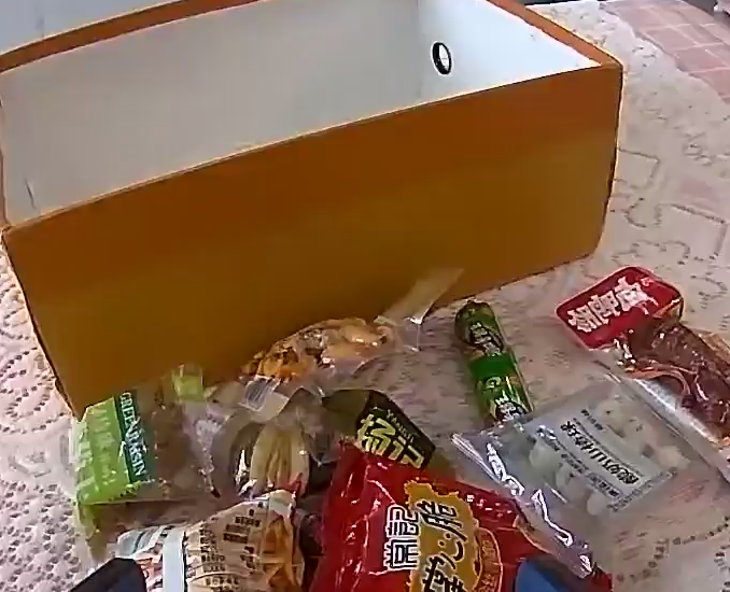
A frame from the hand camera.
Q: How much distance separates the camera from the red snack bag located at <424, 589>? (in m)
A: roughly 0.235 meters
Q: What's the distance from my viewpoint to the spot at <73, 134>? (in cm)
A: roughly 47.4 centimeters
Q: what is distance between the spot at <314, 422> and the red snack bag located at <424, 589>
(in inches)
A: roughly 3.8 inches
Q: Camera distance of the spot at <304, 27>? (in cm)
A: roughly 50.2 centimeters
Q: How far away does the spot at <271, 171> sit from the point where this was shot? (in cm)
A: roughly 31.5 centimeters
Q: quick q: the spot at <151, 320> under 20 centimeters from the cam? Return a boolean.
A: false
